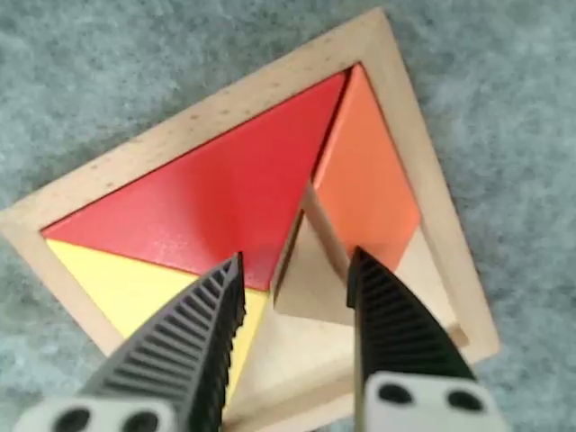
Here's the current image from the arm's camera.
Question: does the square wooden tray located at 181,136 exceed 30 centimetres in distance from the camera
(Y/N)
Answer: N

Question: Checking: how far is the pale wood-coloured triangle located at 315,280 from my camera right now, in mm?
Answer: ~130 millimetres

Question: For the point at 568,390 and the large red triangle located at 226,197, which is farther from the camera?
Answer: the point at 568,390

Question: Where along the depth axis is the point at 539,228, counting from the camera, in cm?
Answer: ~13.7 centimetres

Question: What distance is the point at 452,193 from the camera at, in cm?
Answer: ~13.2 centimetres

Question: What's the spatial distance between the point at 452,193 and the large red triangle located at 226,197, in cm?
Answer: ~7.2 centimetres

